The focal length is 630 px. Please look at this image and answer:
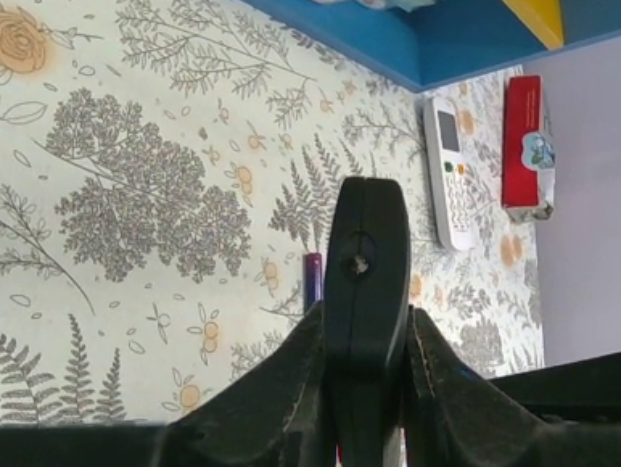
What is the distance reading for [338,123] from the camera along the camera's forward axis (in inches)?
18.66

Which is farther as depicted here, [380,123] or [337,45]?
[380,123]

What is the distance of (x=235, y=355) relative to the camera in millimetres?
359

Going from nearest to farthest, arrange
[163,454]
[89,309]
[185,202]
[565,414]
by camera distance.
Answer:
[163,454], [565,414], [89,309], [185,202]

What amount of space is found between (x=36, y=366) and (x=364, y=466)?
19.0 cm

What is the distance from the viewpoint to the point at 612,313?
0.784m

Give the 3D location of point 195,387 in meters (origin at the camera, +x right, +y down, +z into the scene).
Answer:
(-0.059, 0.079, 0.332)

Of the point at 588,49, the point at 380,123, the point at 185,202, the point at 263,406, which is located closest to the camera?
the point at 263,406

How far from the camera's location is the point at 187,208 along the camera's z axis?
1.133ft

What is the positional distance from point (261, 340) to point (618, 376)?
22.8cm

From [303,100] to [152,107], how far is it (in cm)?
13.3

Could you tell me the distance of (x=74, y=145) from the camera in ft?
0.978

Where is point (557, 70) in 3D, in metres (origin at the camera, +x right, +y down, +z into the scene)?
(0.361, -0.239, 0.891)

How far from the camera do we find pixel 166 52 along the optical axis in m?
0.350

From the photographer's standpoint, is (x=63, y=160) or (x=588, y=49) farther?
(x=588, y=49)

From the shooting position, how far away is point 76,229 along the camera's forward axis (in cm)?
29.2

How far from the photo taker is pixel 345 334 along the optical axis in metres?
0.098

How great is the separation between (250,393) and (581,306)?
813 mm

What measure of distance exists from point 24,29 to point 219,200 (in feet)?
0.417

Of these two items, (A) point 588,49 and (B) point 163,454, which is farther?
(A) point 588,49

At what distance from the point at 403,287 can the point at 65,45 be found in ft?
0.842

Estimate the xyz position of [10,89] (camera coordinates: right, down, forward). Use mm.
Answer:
(-125, -60, 278)

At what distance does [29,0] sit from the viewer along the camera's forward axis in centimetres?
29.0
